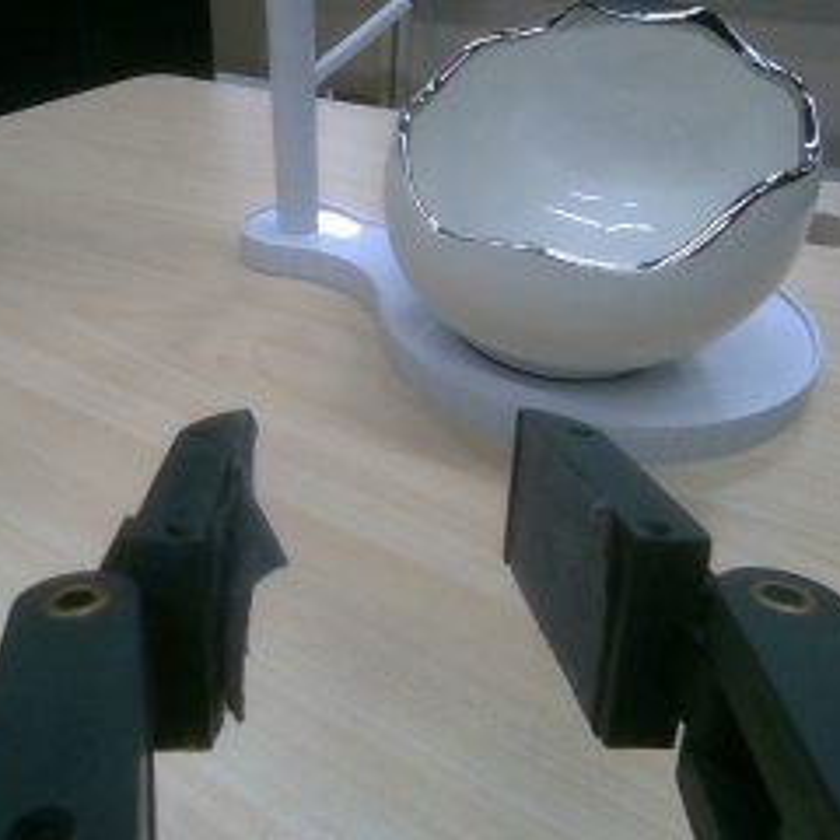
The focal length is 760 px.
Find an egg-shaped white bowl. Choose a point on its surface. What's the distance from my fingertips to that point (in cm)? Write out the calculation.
Where the fingertips would meet: at (373, 463), depth ≈ 11.2 cm
Egg-shaped white bowl: at (607, 155), depth ≈ 28.4 cm
Ahead = object depth − fingertip depth = 28.4 − 11.2 = 17.2 cm
Right of the fingertips ≈ 10.1 cm
Down from the fingertips ≈ -10.5 cm
Distance = √(ahead² + right² + down²) = √(17.2² + 10.1² + (-10.5)²) = 22.5 cm
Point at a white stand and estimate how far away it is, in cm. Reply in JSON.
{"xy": [694, 411], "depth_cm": 24.7}
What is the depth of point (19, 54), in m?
0.871
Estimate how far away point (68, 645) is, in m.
0.062
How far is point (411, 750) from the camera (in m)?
0.170
